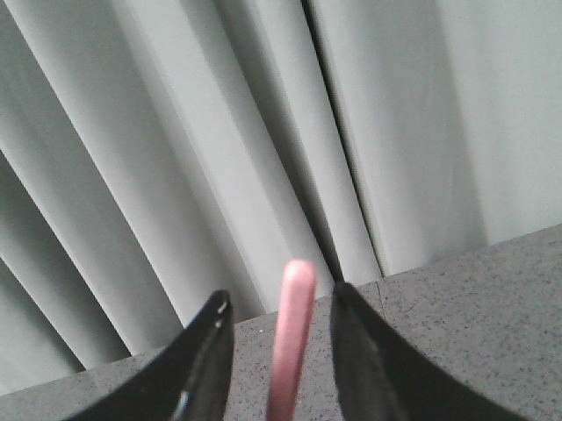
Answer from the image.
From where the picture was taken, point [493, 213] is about 47.2 cm away.
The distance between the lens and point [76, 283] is 53.2 cm.
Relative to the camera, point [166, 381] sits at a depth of 7.1 cm.
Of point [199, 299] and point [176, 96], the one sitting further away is point [199, 299].
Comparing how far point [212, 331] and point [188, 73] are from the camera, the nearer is point [212, 331].
